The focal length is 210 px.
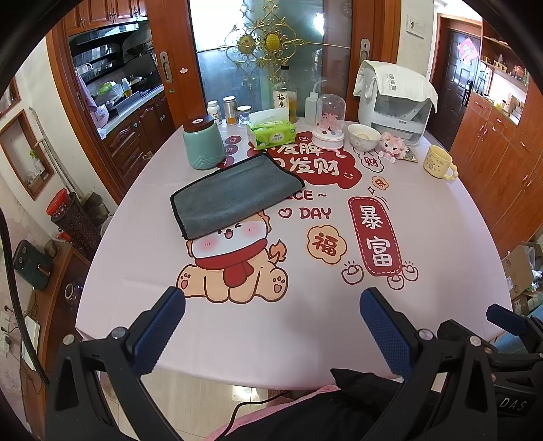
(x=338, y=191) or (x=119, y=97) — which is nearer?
(x=338, y=191)

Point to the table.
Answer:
(457,257)

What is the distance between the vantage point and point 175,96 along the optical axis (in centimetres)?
72.9

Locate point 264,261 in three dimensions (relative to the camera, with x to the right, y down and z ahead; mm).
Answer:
(-11, 60, 389)

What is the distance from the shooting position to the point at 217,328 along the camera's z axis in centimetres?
31.5

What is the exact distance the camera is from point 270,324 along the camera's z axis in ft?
1.044

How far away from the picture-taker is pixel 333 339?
0.974ft

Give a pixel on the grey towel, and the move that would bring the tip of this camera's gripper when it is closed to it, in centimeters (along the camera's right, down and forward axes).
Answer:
(234, 195), offset (-8.3, -11.7, 35.3)

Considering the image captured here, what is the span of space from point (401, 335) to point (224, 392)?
42.91 inches

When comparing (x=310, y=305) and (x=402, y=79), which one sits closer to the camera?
(x=310, y=305)

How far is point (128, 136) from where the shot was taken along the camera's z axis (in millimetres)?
1241

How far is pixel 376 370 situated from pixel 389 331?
28.5 cm

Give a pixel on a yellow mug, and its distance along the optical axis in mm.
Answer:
(437, 163), 487 mm

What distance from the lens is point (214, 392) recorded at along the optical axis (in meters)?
0.785

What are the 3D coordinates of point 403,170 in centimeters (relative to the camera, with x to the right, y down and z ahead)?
(42.3, -18.8, 54.9)

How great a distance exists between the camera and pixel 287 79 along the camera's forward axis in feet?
2.020

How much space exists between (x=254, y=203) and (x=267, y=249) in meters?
0.115

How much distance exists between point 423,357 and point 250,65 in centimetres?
93.5

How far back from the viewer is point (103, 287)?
354 millimetres

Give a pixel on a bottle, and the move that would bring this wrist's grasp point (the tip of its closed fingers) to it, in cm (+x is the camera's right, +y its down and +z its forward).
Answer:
[284,96], offset (5.0, -50.9, 50.4)

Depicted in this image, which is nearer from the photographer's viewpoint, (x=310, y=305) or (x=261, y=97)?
(x=310, y=305)

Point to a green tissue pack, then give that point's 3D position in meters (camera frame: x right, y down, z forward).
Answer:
(271, 134), at (0.004, -0.287, 0.583)

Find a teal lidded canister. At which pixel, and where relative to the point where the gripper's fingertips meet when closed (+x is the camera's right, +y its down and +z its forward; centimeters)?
(203, 144), offset (-17.8, -26.3, 37.5)
